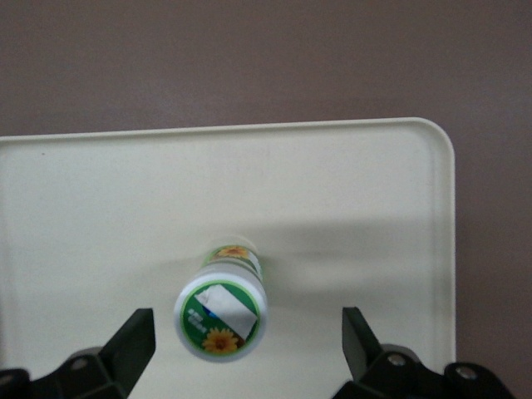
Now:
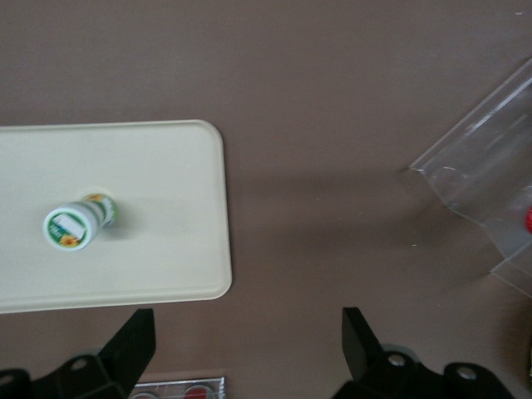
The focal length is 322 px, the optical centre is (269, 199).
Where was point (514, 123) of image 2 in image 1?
out of view
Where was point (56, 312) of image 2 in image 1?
out of view
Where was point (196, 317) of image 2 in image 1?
out of view
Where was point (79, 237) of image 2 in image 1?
[244, 333]
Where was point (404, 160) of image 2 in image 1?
out of view
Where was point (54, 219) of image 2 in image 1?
[197, 298]
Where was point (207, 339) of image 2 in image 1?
out of view
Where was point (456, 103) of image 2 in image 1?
out of view
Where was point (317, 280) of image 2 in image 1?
out of view
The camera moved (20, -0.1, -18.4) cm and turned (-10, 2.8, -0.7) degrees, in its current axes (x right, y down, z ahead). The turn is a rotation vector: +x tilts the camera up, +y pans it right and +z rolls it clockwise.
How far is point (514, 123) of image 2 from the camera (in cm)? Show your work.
Same point in image 1: out of view, so can't triangulate
Depth by eye ≈ 46.8 cm
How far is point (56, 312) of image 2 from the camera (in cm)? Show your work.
Same point in image 1: out of view, so can't triangulate
Depth by eye ≈ 49.0 cm
